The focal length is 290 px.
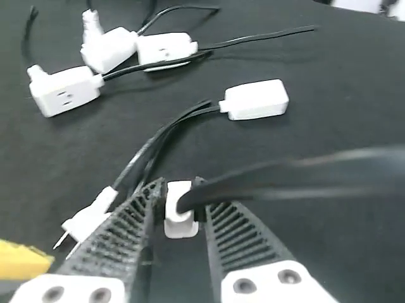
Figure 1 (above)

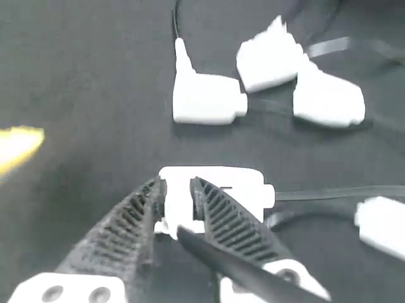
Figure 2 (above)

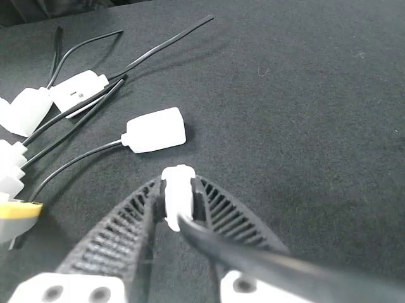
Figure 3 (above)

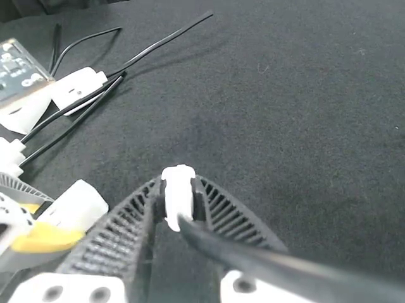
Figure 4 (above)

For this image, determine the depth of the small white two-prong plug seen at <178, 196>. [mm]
About 120 mm
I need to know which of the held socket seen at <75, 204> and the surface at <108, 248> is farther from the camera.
The held socket seen at <75, 204>
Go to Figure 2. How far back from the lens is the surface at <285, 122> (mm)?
About 244 mm
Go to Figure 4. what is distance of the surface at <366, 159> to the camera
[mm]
About 210 mm
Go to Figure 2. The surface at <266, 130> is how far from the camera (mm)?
About 238 mm
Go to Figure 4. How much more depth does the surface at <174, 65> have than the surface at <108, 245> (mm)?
About 214 mm
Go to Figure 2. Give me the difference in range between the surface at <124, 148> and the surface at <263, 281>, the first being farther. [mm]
About 144 mm
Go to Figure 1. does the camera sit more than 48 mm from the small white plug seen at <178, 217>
Yes
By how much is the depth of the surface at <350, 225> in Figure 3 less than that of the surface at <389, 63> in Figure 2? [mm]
94 mm
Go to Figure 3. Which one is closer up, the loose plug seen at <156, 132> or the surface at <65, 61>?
The loose plug seen at <156, 132>
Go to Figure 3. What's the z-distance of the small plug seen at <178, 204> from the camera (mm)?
About 123 mm
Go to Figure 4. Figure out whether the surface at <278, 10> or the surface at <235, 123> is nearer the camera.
The surface at <235, 123>
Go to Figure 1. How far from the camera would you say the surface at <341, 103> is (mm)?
About 277 mm
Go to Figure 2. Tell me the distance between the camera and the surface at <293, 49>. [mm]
About 251 mm
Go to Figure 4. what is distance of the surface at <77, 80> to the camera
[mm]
About 281 mm
